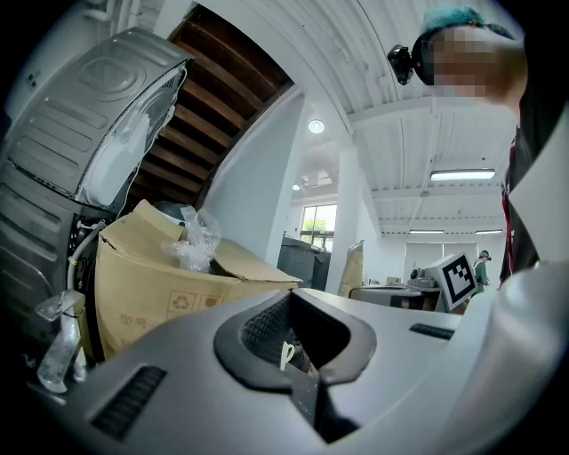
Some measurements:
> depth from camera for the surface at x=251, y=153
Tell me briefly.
Roughly 1.3 meters.
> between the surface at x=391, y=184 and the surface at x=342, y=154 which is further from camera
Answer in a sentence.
I think the surface at x=391, y=184.
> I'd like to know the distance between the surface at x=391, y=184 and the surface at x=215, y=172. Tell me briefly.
Approximately 3.3 meters.
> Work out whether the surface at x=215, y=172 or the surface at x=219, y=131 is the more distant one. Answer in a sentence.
The surface at x=215, y=172 is the farther one.
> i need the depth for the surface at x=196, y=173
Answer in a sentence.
Its depth is about 1.5 meters.
